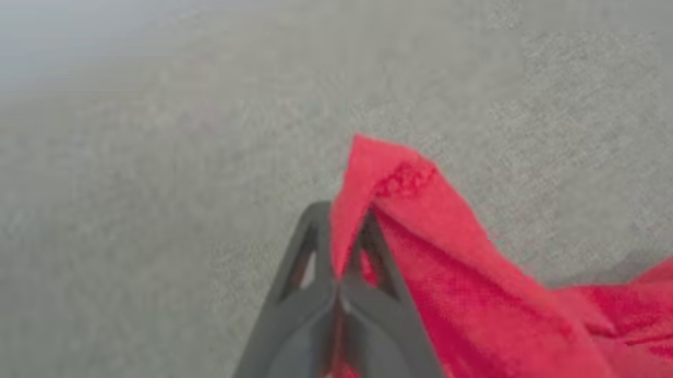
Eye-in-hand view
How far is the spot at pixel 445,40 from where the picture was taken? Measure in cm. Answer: 27.6 cm
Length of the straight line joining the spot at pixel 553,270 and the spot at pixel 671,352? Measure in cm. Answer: 5.2 cm
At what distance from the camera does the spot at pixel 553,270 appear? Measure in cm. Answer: 23.5 cm
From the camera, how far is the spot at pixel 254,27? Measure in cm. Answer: 26.7 cm
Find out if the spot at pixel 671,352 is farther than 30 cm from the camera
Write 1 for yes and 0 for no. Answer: 0
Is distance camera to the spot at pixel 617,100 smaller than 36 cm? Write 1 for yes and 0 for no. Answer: 1
